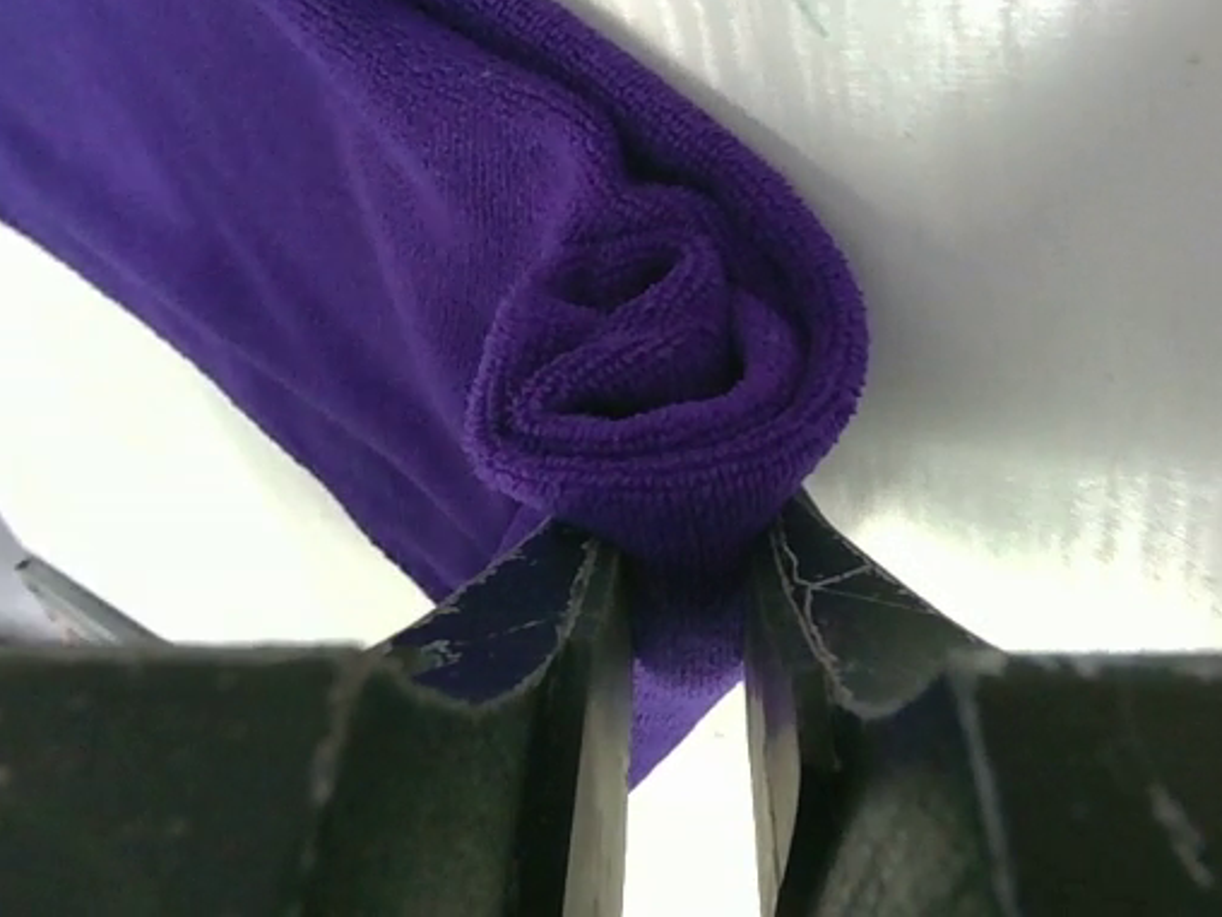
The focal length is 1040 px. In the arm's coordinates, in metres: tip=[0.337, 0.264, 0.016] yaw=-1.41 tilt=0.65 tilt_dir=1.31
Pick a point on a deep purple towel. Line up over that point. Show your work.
Deep purple towel: pixel (169, 49)
Spot straight below the gripper: (729, 420)
Offset right in the picture ~ -0.106 m
Offset up in the picture ~ 0.038 m
Picture right, in the arm's axes = (cos(yaw), sin(yaw)) = (cos(-1.41), sin(-1.41)) = (0.160, -0.987)
Picture up, in the arm's axes = (-sin(yaw), cos(yaw)) = (0.987, 0.160)
Move = offset right * picture right + offset up * picture up = -0.106 * (0.160, -0.987) + 0.038 * (0.987, 0.160) = (0.021, 0.111) m
Target = tip + move = (0.337, 0.264) + (0.021, 0.111) = (0.358, 0.375) m
Length of the move = sqrt(0.021**2 + 0.111**2) = 0.113 m
Lined up before the move (within 0.02 m)? 0.113 >= 0.02, so no
